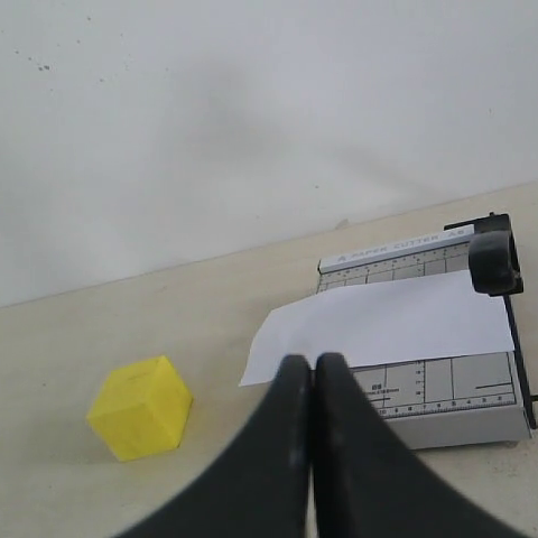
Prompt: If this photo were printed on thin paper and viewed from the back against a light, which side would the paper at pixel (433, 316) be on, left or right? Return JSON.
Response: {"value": "left"}

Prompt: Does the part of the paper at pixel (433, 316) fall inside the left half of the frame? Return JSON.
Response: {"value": "no"}

